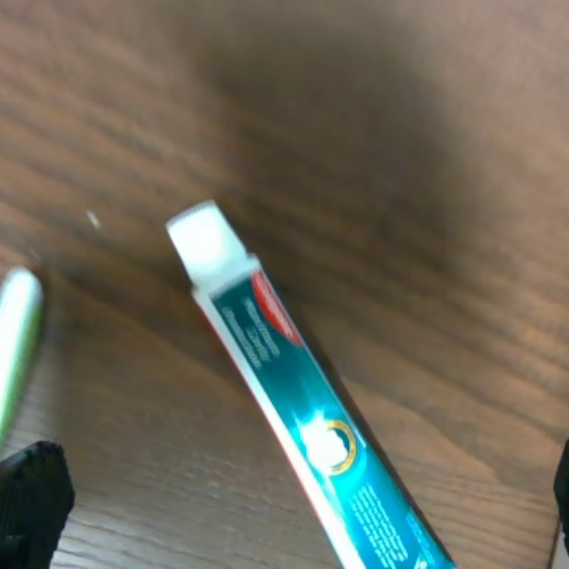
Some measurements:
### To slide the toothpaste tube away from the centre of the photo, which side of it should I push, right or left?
left

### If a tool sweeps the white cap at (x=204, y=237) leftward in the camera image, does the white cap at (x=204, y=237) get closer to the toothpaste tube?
no

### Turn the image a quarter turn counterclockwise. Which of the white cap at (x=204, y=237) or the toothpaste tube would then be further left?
the white cap

